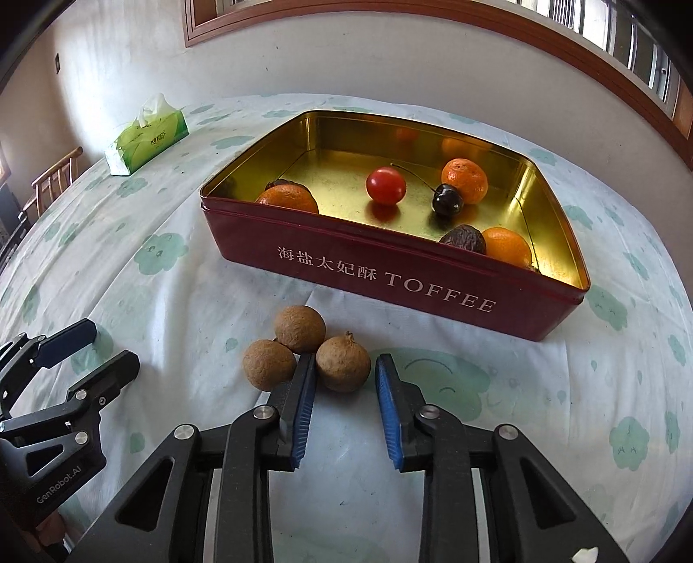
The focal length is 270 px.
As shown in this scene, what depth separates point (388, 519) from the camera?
0.278ft

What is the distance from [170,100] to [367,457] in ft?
3.964

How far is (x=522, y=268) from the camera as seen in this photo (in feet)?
0.333

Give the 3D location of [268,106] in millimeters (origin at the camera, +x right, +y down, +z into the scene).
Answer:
(-146, -357, 402)

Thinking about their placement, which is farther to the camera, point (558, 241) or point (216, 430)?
point (558, 241)

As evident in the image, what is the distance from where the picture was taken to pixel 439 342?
0.136 meters

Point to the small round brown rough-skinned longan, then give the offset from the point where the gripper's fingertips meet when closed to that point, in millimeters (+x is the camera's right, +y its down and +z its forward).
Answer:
(341, 369), offset (-2, -5, -21)

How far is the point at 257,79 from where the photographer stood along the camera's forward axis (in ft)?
1.778

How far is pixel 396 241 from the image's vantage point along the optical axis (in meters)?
0.114

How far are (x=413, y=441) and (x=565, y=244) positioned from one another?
15.7 centimetres

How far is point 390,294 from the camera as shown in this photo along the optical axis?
0.144m

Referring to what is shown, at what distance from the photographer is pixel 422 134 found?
0.220 metres

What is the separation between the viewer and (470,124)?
358 millimetres

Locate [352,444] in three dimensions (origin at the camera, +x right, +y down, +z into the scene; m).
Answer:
(0.003, 0.068, 0.107)

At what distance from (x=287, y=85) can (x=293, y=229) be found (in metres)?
0.681

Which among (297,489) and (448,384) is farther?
(448,384)

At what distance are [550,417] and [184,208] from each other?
1.062 feet

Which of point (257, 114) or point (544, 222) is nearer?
point (544, 222)
